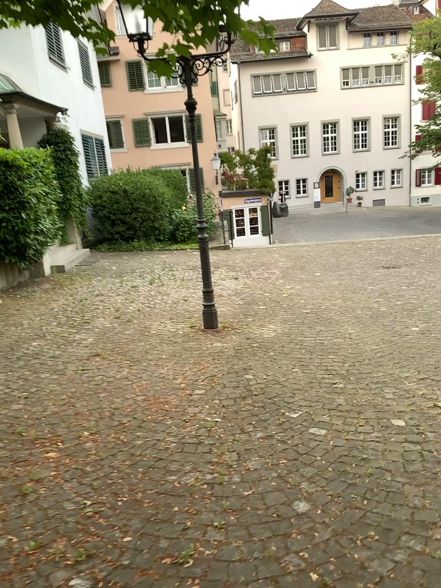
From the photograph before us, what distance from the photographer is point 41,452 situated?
10.2 feet

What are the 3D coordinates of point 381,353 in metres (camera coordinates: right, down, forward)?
(1.49, 0.57, 4.57)

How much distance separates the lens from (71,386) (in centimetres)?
422

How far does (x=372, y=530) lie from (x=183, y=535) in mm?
849

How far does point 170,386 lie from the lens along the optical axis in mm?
4086

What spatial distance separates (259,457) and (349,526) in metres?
0.74

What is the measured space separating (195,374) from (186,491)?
5.80ft

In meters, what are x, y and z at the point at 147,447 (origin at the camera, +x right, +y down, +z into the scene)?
(-0.47, 0.98, 3.07)

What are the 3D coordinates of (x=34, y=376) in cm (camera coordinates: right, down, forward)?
(-172, 78, 450)

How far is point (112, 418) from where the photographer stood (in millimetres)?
3539

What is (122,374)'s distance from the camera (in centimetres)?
442

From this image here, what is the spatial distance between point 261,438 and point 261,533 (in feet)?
2.92

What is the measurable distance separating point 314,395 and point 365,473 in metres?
1.12

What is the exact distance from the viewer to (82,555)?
216 centimetres

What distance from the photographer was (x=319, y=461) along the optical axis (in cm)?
277

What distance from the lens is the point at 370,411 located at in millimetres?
3379

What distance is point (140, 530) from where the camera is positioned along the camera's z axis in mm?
2295
